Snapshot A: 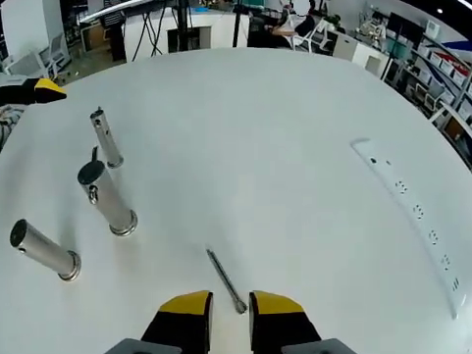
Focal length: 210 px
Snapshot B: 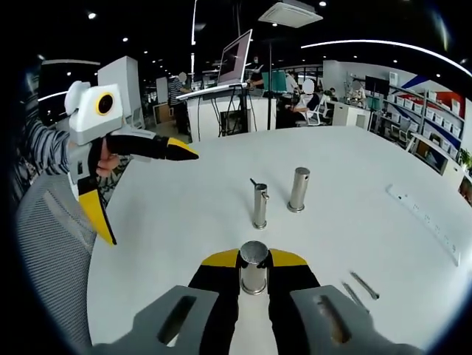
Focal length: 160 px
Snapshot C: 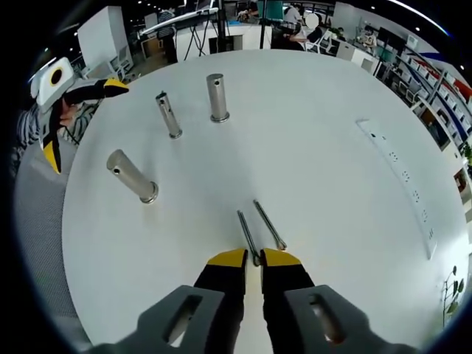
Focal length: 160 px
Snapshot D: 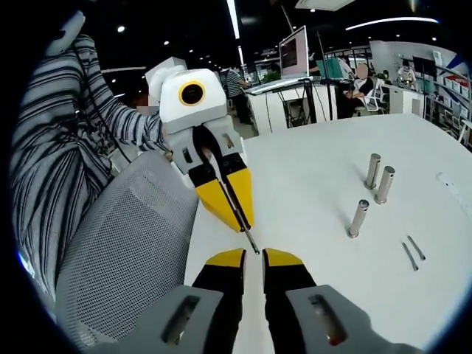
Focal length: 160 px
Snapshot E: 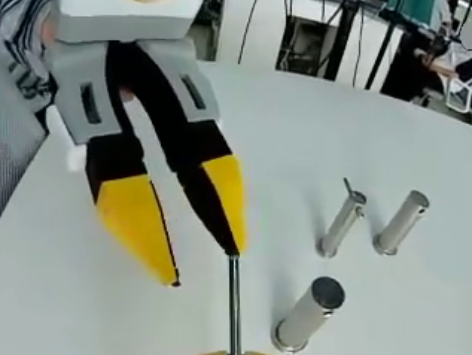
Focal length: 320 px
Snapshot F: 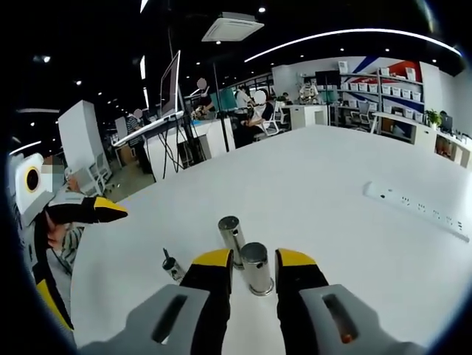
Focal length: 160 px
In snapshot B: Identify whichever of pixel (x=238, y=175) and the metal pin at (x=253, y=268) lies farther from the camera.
Pixel (x=238, y=175).
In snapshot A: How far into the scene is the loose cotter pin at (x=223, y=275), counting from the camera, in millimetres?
131 mm.
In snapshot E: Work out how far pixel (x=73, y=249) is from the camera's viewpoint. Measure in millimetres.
207 mm.
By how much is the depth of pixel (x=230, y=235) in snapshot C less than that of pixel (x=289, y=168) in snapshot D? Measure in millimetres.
209 mm.
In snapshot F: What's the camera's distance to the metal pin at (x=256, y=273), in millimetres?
102 mm.
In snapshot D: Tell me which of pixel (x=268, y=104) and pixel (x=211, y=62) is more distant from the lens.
Pixel (x=211, y=62).
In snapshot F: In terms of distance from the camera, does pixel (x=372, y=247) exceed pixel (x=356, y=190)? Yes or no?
No.
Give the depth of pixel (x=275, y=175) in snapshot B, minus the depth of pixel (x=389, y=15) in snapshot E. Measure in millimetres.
-1166 mm.
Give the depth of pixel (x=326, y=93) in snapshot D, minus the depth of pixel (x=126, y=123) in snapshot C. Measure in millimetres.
1365 mm.
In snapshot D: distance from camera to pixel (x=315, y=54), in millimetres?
1272 mm.
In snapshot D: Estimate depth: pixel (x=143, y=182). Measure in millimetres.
258 mm.
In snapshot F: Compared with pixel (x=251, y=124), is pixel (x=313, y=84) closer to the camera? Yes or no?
No.
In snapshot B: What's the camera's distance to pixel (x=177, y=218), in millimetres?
211 mm.
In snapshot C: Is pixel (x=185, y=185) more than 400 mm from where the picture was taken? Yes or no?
No.
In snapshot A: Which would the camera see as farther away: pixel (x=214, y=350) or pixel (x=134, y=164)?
Pixel (x=134, y=164).
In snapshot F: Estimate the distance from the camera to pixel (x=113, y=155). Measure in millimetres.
3509 mm.
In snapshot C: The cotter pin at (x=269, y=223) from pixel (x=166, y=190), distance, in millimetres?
109 mm.
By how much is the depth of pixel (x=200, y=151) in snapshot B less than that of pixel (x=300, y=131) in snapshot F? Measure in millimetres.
282 mm.
